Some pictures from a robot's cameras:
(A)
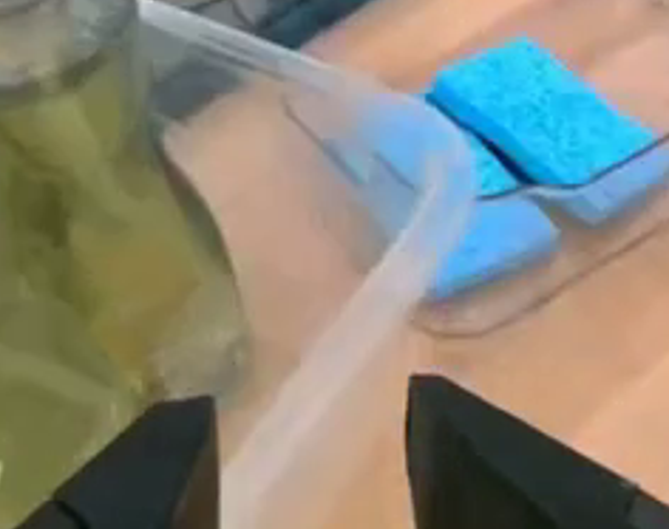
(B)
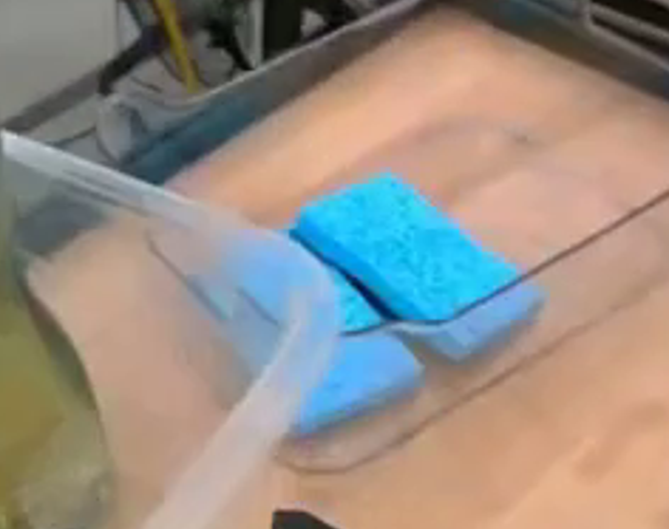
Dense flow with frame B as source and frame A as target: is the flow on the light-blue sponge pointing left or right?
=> Right
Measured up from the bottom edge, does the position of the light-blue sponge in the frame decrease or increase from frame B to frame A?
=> Increase
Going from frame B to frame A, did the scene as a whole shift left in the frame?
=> No
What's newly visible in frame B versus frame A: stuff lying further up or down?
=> Up
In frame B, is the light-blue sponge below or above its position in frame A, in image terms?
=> Below
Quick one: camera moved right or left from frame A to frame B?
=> Right
